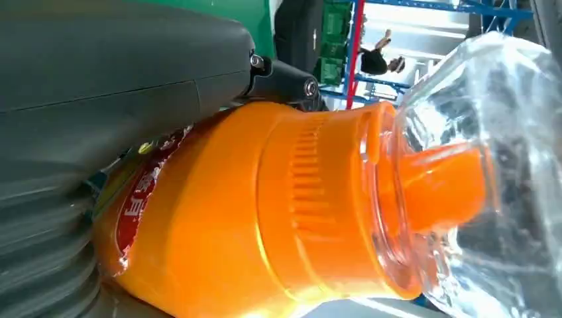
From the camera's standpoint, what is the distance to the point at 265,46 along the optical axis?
28.15 inches
